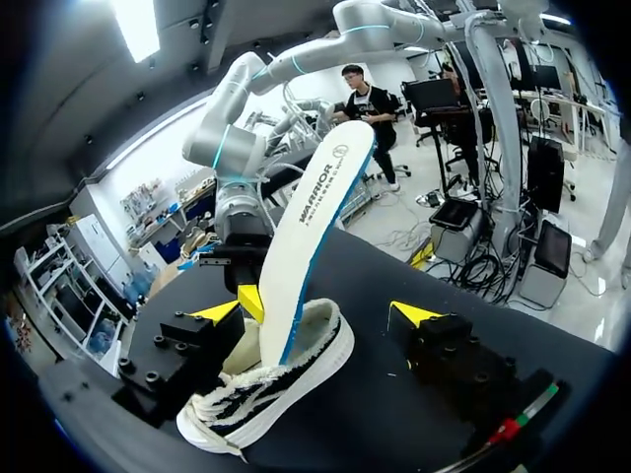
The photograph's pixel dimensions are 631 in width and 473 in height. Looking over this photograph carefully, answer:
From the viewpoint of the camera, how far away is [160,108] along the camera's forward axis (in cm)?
287.8

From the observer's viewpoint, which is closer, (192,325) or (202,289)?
(192,325)

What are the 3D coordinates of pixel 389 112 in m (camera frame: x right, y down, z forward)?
(0.775, -1.281, 1.879)

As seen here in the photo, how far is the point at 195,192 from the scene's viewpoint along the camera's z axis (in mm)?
3530

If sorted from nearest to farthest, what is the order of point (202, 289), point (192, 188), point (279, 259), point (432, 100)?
point (279, 259)
point (202, 289)
point (432, 100)
point (192, 188)

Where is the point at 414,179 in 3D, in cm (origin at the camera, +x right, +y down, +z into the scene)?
(110.3, -59.5, 214.4)

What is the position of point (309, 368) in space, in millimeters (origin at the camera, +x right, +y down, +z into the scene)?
(-8, 132, 171)

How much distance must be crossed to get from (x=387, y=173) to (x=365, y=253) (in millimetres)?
2044

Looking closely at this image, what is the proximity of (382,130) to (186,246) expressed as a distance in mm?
2103

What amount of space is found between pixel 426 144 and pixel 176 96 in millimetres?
5023

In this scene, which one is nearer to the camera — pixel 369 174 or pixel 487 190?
pixel 487 190

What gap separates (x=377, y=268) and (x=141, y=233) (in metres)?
4.743

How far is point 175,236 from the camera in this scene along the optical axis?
351.0 cm

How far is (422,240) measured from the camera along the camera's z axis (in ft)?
4.480

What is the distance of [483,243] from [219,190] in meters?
1.209

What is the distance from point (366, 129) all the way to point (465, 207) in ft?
3.424

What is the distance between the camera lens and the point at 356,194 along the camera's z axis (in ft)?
6.290

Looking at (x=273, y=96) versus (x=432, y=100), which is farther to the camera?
(x=273, y=96)

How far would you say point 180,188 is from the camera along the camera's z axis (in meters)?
3.640

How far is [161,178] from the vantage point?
11.185 feet

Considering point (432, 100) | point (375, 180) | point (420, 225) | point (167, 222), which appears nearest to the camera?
point (432, 100)

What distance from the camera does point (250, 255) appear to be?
10.11 inches

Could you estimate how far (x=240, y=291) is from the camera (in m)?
0.202
